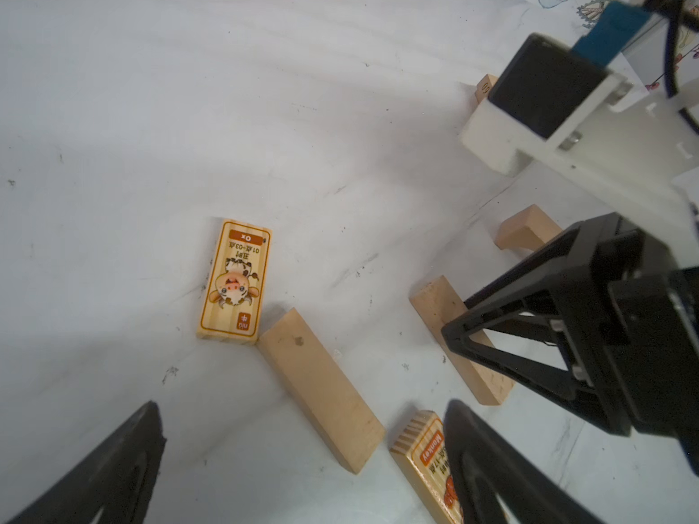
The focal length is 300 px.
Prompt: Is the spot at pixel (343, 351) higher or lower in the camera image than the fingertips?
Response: The spot at pixel (343, 351) is higher in the camera image.

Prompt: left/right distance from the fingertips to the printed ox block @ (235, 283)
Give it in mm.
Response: 34 mm to the left or so.

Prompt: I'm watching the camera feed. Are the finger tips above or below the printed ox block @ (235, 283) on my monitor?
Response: The finger tips appear below the printed ox block @ (235, 283) in the photo.

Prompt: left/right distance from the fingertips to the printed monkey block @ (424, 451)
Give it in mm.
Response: 62 mm to the right or so.

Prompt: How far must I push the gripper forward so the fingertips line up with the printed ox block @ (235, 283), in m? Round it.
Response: I'd say 0.07 m.

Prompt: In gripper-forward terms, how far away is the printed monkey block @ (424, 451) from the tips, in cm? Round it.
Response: 3 cm along the approach axis.

